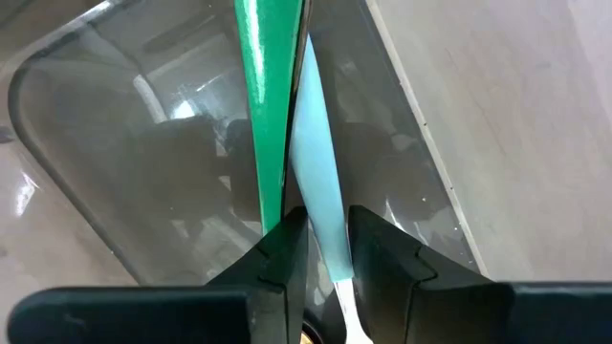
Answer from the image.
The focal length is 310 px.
If the gripper wants to line up with the green handle @ x=266, y=105, which way should it move laterally?
left
Please state whether the green handle @ x=266, y=105 is down or up from the light blue handle @ x=314, y=182 in the image frame.
up
